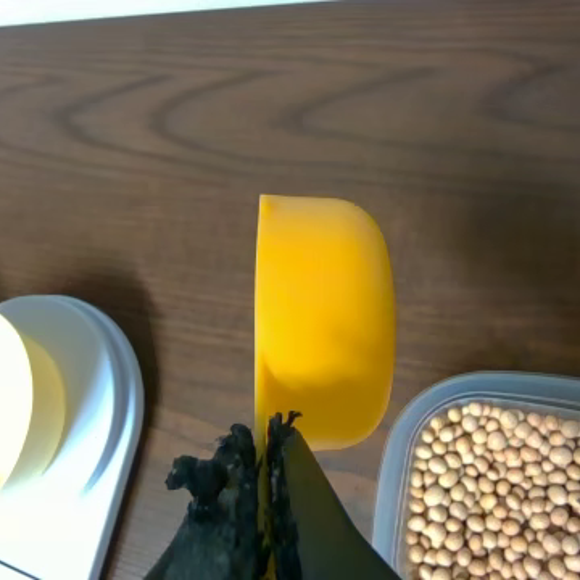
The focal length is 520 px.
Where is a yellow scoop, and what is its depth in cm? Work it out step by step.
Pixel: (324, 287)
Opposite edges: (324, 198), (324, 448)
Size in the image = 448 - 198 = 250 px
Actual size ~ 5.8 cm
Depth = focal length * actual size / size in the image = 520 * 5.8 / 250 = 12.1 cm
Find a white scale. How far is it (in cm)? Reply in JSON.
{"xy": [37, 538], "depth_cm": 30.1}
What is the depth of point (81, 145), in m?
0.42
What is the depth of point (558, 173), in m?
0.30
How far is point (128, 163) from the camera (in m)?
0.40
